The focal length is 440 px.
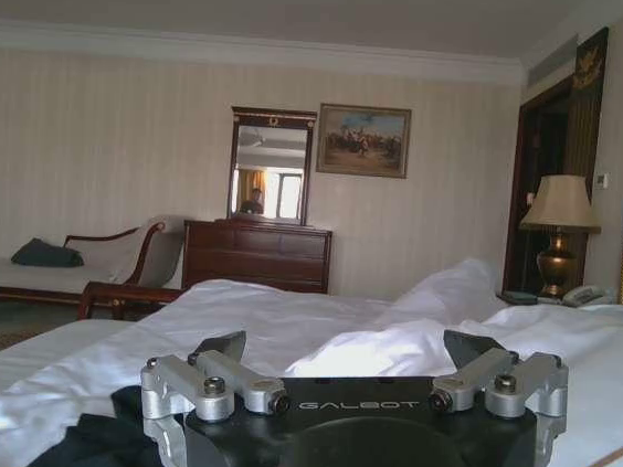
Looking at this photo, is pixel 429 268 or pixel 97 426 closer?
pixel 97 426

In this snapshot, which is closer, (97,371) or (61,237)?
(97,371)

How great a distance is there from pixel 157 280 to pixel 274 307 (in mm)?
2166

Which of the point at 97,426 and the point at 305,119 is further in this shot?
the point at 305,119

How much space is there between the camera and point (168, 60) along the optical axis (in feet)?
12.142

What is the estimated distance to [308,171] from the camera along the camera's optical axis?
143.56 inches

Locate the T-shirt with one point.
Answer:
[83,459]

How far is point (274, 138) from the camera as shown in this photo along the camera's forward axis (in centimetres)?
364.1

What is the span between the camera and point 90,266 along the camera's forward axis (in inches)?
140.39

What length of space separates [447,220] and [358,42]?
1633 mm

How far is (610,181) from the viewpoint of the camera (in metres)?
2.325

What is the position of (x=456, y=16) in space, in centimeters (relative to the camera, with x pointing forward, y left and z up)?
(298.4, -100.4, 150.4)

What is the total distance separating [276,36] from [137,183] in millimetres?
1687

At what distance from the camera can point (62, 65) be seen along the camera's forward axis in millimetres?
3730

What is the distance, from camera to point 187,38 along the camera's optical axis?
3681 mm

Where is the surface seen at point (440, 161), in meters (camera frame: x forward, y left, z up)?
(3.632, -1.081, 0.603)

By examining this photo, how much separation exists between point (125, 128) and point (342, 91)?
186.7 centimetres

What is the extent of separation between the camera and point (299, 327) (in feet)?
4.042
